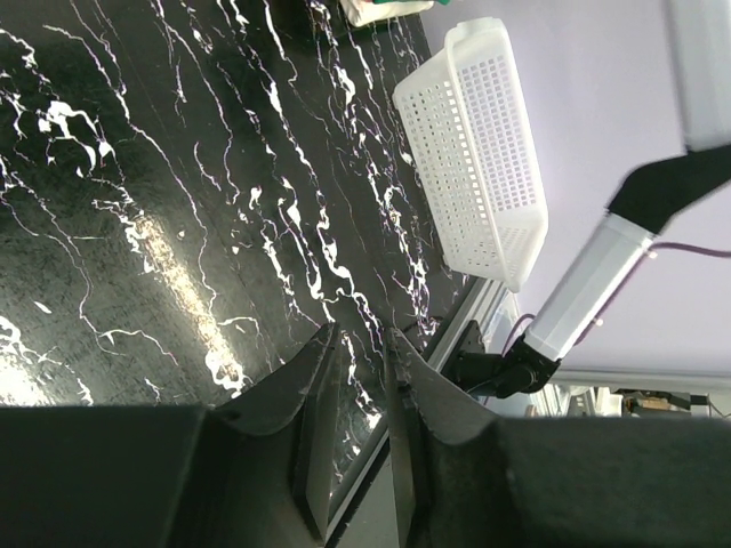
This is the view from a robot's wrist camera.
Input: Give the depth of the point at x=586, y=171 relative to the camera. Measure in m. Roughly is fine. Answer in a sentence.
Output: From the lens, the point at x=586, y=171 is about 0.74 m away.
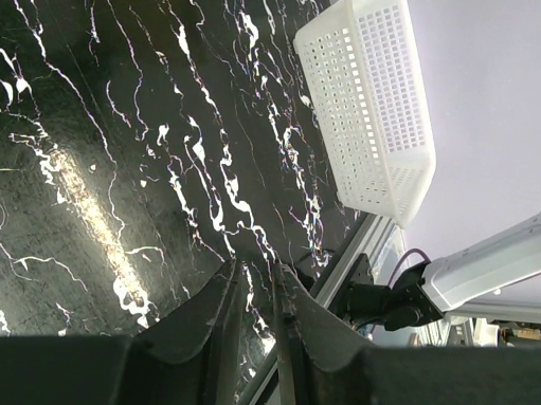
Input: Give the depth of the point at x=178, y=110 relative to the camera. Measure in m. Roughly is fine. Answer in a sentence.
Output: From the lens, the point at x=178, y=110 is about 0.40 m away.
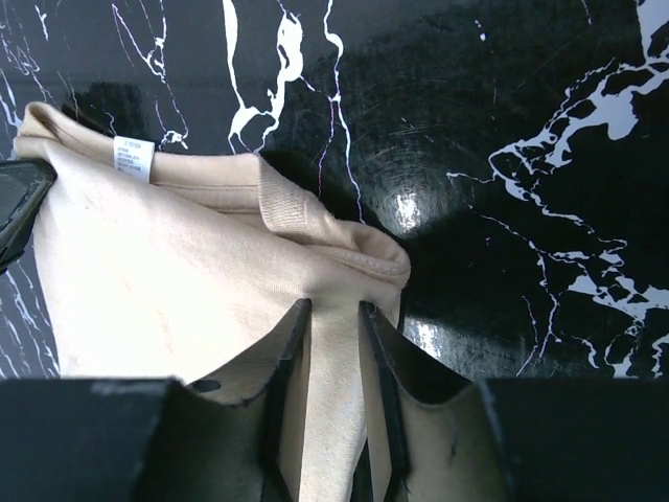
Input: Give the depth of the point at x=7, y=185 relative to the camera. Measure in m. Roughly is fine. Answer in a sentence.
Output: From the lens, the point at x=7, y=185 is about 0.22 m away.
